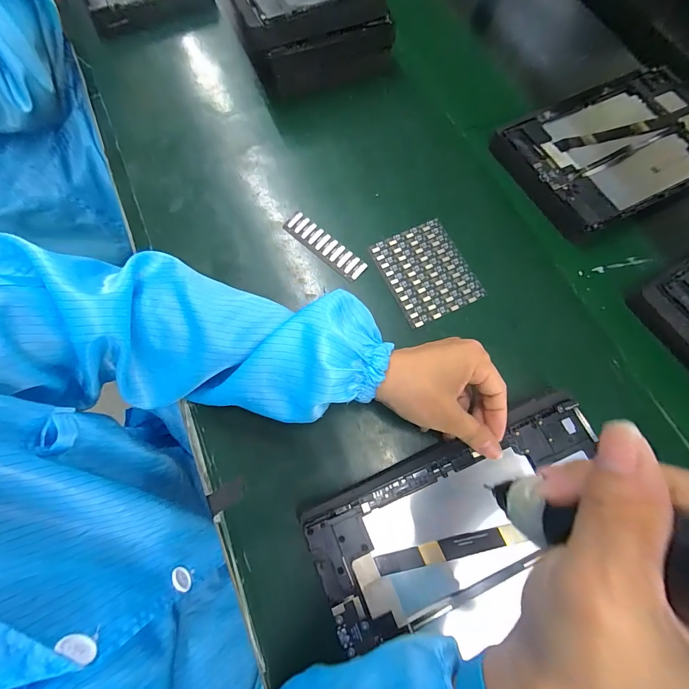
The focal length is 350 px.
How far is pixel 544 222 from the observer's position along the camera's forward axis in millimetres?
373

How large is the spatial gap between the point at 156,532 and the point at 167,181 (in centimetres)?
35.4

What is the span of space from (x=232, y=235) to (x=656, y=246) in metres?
0.451

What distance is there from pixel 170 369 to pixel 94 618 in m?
0.153

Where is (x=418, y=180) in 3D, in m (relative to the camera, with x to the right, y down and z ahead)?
(0.080, -0.178, 0.374)

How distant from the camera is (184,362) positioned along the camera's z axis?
25.9 cm

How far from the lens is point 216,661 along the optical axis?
0.925ft

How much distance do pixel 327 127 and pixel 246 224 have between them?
161 millimetres

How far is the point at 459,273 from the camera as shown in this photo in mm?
347

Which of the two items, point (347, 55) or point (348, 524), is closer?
point (348, 524)

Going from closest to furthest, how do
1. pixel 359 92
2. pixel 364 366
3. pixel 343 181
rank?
pixel 364 366, pixel 343 181, pixel 359 92

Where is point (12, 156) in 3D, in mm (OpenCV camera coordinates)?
(-460, -261, 479)

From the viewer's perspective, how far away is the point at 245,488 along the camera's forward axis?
29.3 centimetres

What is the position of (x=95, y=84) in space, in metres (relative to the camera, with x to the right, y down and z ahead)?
(-0.302, -0.315, 0.419)

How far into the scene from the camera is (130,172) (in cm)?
39.1

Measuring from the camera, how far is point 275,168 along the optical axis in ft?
1.281

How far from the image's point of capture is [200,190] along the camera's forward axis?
0.383 meters

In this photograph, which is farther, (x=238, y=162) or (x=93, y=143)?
(x=93, y=143)

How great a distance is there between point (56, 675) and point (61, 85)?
63.7cm

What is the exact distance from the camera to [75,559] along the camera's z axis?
21.9 cm

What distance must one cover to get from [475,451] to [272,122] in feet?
1.383

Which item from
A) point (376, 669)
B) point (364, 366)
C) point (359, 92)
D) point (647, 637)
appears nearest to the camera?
point (647, 637)

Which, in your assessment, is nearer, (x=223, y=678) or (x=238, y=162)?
(x=223, y=678)
